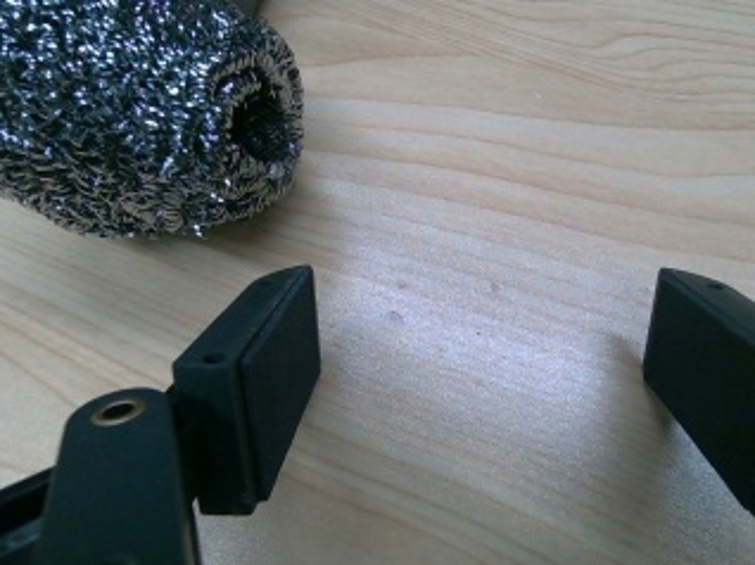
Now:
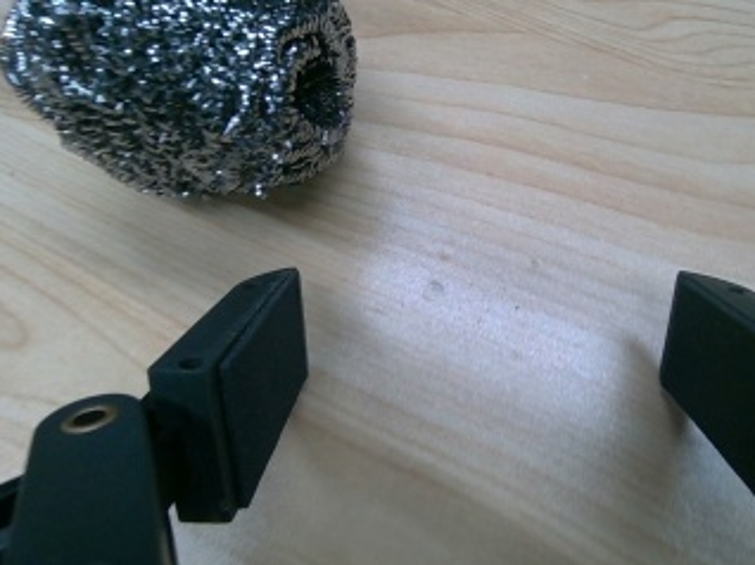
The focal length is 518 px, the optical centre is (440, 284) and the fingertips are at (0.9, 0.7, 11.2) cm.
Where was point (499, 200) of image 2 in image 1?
[457, 224]
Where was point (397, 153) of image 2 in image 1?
[352, 181]
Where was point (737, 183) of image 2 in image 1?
[693, 197]
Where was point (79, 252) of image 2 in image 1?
[23, 299]
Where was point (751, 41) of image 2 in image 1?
[700, 55]
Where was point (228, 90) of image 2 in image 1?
[161, 131]
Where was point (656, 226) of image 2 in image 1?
[615, 243]
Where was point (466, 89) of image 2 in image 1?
[420, 113]
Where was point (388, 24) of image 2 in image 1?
[340, 52]
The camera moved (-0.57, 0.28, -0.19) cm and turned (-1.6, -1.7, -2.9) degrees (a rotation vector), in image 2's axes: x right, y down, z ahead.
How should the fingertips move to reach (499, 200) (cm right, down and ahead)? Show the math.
Same point in image 1: (457, 224)
Lens distortion: small
Without the rotation = (457, 224) rotated by (1.6, 1.7, 2.9) degrees = (476, 211)
Parallax in x = 476 − 499 = -23 px
Pixels from centre = 476 − 440 = 36 px
Depth = (focal length × move right − pixels from centre × move ahead) / parallax = (518 × (-0.57) − 36 × (-0.19)) / (-23) = (-295.26 − (-6.84)) / (-23) = -288.42 / (-23) = 12.5 cm
Right of the camera = (x − centre x) × depth / focal length = (499 − 440) × 12.5 / 518 = 1.4 cm
Down from the camera = (y − centre y) × depth / focal length = (200 − 284) × 12.5 / 518 = -2.0 cm
Offset = (right, down, depth) − fingertips = (1.4, -2.0, 12.5) − (0.9, 0.7, 11.2) = (0.5, -2.7, 1.3) cm
Between the fingers? no
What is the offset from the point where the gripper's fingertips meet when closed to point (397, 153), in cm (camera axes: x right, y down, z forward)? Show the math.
Same point in image 1: (352, 181)
Lens distortion: small
Without the rotation = (352, 181) rotated by (1.6, 1.7, 2.9) degrees = (373, 162)
Parallax in x = 373 − 397 = -24 px
Pixels from centre = 373 − 440 = -67 px
Depth = (focal length × move right − pixels from centre × move ahead) / parallax = (518 × (-0.57) − (-67) × (-0.19)) / (-24) = (-295.26 − 12.73) / (-24) = -307.99 / (-24) = 12.8 cm
Right of the camera = (x − centre x) × depth / focal length = (397 − 440) × 12.8 / 518 = -1.1 cm
Down from the camera = (y − centre y) × depth / focal length = (153 − 284) × 12.8 / 518 = -3.2 cm
Offset = (right, down, depth) − fingertips = (-1.1, -3.2, 12.8) − (0.9, 0.7, 11.2) = (-2.0, -3.9, 1.6) cm
Between the fingers? no
